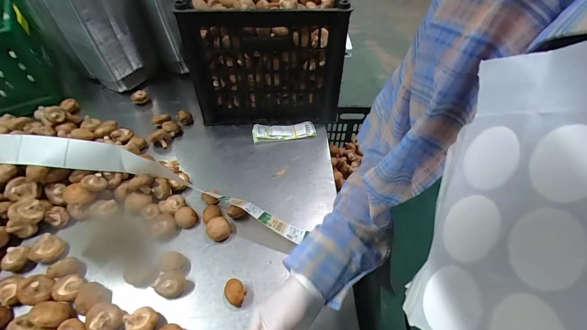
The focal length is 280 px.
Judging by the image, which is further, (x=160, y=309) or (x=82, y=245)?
(x=82, y=245)

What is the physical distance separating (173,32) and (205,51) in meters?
0.261

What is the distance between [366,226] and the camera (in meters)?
0.363

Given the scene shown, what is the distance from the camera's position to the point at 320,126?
799 mm

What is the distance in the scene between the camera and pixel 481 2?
176mm

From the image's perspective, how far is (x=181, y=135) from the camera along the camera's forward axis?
74.6cm

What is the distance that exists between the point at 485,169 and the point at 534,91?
3.1cm

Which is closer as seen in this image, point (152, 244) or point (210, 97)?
point (152, 244)

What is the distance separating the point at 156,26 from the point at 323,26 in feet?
1.807

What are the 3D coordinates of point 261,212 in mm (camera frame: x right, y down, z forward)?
(-64, 96, 571)

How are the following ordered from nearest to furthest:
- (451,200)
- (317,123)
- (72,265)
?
(451,200) → (72,265) → (317,123)

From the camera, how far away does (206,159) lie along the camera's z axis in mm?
700

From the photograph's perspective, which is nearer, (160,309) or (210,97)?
(160,309)

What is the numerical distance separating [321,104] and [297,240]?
0.402m

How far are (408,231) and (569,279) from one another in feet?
0.637

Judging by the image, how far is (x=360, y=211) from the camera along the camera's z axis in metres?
0.360

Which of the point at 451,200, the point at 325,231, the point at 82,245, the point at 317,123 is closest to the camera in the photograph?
the point at 451,200

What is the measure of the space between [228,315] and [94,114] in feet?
2.337

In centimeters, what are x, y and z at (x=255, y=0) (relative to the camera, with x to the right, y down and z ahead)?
(-9.3, -41.0, 70.5)

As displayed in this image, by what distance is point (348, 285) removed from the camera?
37.2 cm

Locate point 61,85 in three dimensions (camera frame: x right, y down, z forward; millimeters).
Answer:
(-618, -212, 754)

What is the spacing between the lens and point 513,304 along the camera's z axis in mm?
85

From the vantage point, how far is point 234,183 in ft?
2.143
